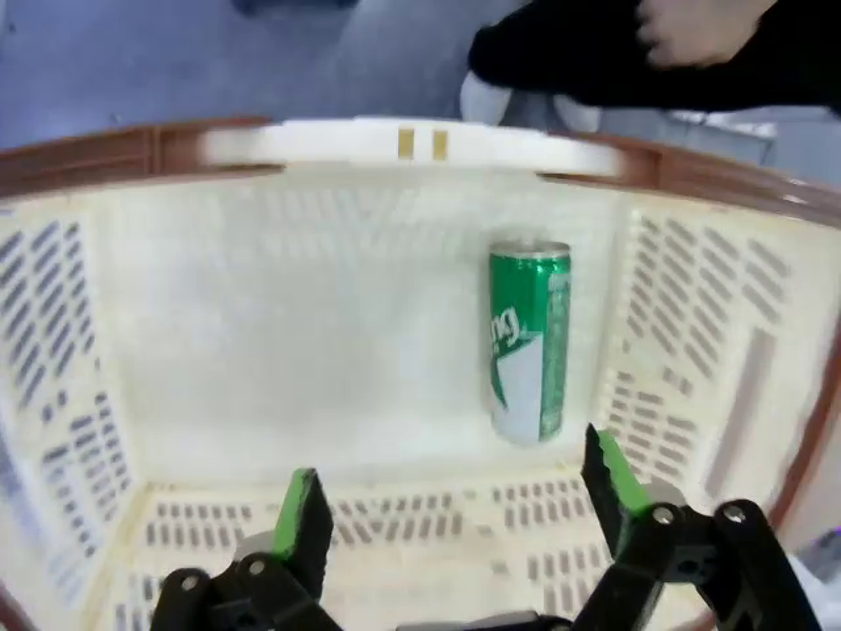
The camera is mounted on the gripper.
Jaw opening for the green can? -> 0.050 m.
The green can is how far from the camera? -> 0.290 m.
